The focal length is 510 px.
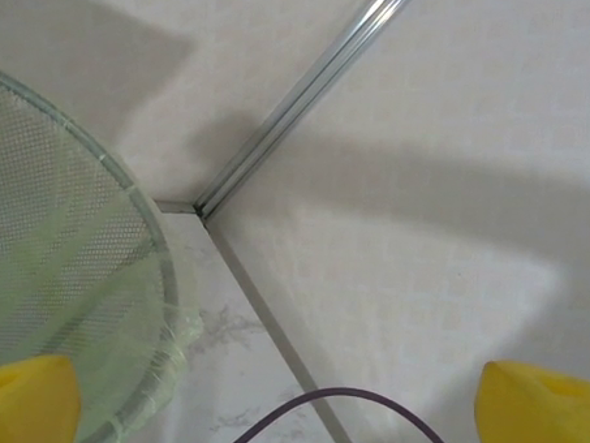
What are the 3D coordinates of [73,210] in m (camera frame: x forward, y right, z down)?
(0.329, -0.146, -0.007)

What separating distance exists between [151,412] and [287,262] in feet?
2.139

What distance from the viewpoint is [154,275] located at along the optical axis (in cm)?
29.2

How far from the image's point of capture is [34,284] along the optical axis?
0.354 meters

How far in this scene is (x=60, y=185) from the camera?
32.9 cm

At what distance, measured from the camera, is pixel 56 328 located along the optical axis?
0.343m

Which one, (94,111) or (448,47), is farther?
(448,47)

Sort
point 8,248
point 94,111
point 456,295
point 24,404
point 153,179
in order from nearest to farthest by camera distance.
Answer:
point 24,404
point 8,248
point 94,111
point 456,295
point 153,179

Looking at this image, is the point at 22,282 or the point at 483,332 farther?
the point at 483,332

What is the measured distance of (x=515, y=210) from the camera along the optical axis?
67.5 cm

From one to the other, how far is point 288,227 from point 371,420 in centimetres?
33.3

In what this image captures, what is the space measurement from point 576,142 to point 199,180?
22.51 inches

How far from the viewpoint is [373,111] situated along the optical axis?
0.783 meters

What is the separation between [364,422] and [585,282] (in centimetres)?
37.8

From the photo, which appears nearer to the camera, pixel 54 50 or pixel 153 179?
pixel 54 50

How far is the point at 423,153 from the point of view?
2.432 feet

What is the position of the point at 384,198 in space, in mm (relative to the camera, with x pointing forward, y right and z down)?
(774, 134, -34)

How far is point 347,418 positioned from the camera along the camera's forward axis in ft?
2.652

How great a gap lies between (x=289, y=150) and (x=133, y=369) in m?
0.664

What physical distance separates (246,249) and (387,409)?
357 mm

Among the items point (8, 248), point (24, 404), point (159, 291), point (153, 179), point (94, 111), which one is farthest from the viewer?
point (153, 179)

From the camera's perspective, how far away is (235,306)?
0.788 m

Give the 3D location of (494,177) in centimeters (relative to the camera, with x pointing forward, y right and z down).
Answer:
(68.9, 26.4, -5.8)
